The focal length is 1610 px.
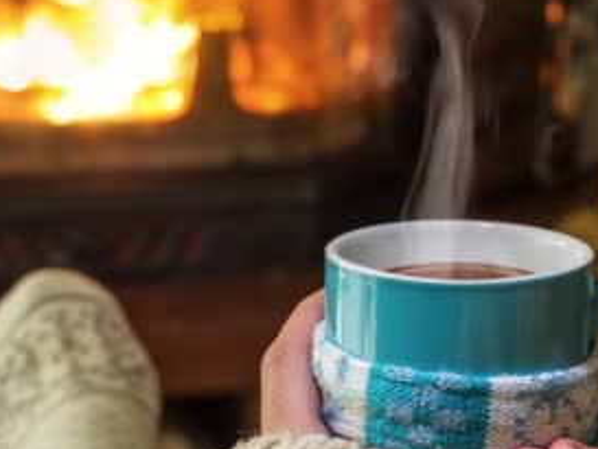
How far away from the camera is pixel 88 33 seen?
1.59 meters

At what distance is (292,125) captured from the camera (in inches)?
64.1

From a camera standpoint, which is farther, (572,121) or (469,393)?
(572,121)

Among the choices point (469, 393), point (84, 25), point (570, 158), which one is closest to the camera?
point (469, 393)

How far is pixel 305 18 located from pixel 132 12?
177 millimetres

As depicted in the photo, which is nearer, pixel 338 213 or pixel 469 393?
pixel 469 393

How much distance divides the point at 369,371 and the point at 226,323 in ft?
2.92

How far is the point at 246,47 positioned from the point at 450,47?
0.84 m

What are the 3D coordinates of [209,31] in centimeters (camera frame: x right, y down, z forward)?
(-9, -19, 158)

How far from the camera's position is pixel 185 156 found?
1.60m

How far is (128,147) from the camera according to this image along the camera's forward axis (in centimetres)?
160

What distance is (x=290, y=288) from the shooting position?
5.28ft

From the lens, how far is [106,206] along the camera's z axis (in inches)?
62.5

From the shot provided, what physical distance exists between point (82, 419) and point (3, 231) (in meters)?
0.44

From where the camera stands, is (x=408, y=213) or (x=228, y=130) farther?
(x=228, y=130)

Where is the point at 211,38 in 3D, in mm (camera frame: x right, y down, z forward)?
(-86, -182, 1575)

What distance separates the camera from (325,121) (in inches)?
65.1

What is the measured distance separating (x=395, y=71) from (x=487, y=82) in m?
0.14

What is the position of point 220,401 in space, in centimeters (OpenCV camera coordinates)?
(-8, 18, 163)

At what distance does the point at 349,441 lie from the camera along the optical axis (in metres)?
0.66

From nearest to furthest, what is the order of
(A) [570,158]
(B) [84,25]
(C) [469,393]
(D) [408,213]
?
1. (C) [469,393]
2. (D) [408,213]
3. (B) [84,25]
4. (A) [570,158]

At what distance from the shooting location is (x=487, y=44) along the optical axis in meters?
1.78

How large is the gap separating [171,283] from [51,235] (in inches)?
5.2
